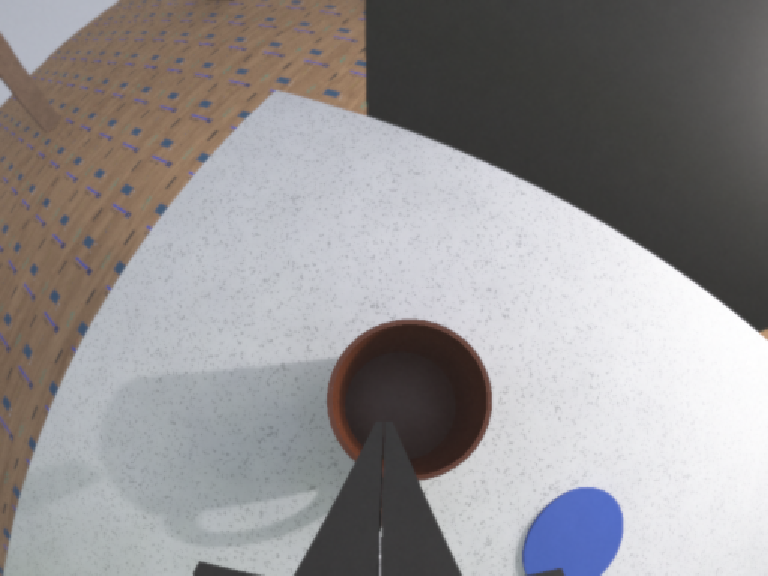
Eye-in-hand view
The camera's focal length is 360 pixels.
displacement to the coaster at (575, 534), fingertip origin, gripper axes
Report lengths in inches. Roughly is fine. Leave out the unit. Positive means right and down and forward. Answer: (+6, +5, +1)
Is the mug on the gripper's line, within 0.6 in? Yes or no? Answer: No
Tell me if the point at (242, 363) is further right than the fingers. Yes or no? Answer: No
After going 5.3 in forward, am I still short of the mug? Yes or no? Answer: No
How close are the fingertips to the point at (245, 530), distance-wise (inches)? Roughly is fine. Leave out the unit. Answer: 7
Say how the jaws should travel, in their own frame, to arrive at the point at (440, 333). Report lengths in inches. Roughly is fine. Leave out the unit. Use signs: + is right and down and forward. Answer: (+1, -1, +2)
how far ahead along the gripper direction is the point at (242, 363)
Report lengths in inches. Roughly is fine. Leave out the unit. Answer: 4
